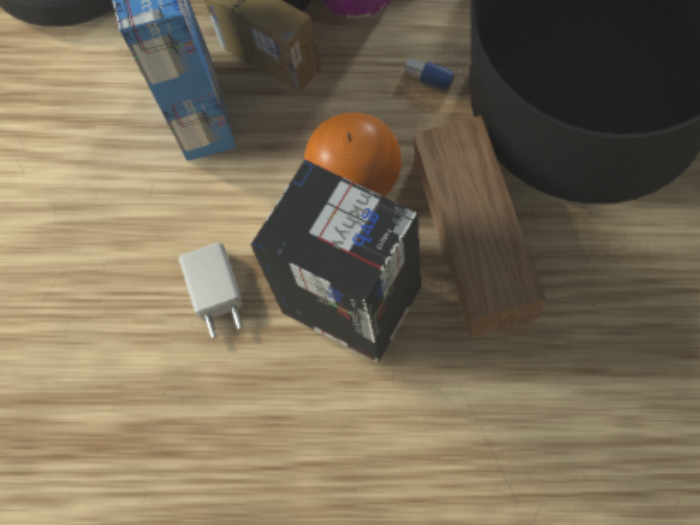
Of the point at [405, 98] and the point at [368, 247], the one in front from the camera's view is the point at [368, 247].
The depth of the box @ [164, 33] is 64.1 cm.
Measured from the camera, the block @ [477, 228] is 70.9 cm away.
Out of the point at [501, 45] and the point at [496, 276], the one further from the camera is the point at [501, 45].
